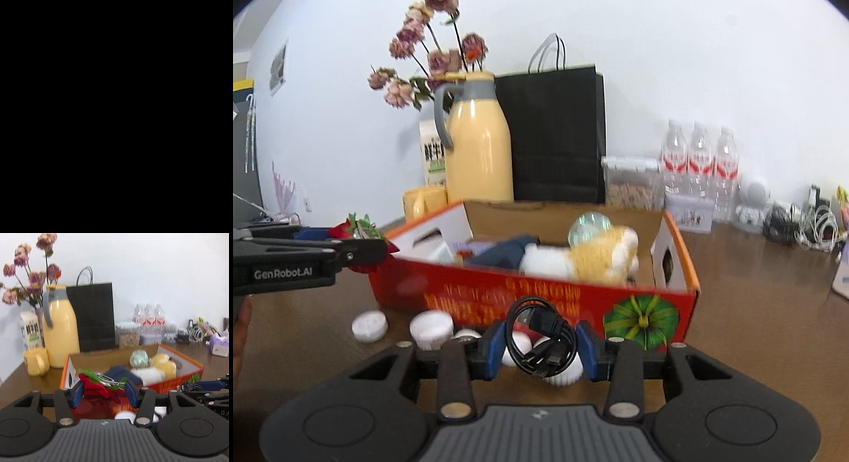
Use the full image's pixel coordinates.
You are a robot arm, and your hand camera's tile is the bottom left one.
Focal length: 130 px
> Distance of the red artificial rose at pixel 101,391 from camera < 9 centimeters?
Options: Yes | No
No
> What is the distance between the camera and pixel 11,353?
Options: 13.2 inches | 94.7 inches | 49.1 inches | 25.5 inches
25.5 inches
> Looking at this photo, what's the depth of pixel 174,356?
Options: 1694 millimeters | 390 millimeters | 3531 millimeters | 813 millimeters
390 millimeters
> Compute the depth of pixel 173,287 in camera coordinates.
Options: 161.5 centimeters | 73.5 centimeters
73.5 centimeters
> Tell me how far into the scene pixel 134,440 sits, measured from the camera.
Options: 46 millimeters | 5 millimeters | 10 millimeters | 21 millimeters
46 millimeters
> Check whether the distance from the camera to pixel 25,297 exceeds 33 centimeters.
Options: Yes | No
Yes
